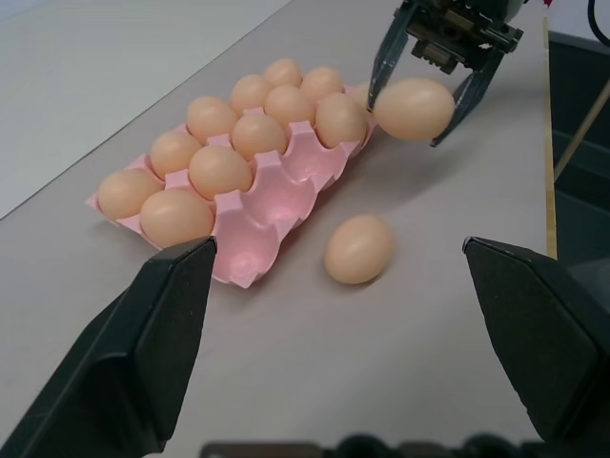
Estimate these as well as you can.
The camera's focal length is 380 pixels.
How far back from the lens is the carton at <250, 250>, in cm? Around 23.5 centimeters
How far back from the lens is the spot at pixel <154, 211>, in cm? Around 21.5 centimeters
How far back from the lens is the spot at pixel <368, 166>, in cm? Around 30.3 centimeters
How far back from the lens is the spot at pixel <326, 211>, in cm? Around 27.1 centimeters
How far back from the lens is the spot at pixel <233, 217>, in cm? Around 23.2 centimeters
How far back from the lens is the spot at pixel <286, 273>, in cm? Around 23.5 centimeters
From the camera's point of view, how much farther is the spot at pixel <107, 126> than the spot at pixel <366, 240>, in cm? Around 14.3 centimeters
